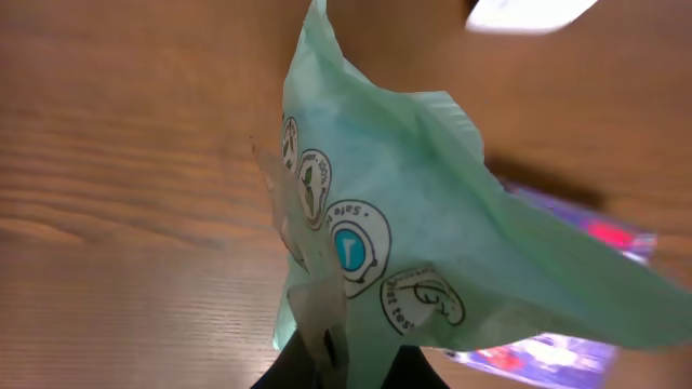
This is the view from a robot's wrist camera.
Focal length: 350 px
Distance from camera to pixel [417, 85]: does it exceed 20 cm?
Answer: Yes
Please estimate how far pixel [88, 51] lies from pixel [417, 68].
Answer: 23.9 cm
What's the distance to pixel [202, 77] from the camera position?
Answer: 25.4 cm
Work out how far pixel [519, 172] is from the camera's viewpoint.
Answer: 28.8 cm
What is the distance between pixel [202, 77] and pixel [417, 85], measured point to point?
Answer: 16.2 cm
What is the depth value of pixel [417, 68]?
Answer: 27.3 cm
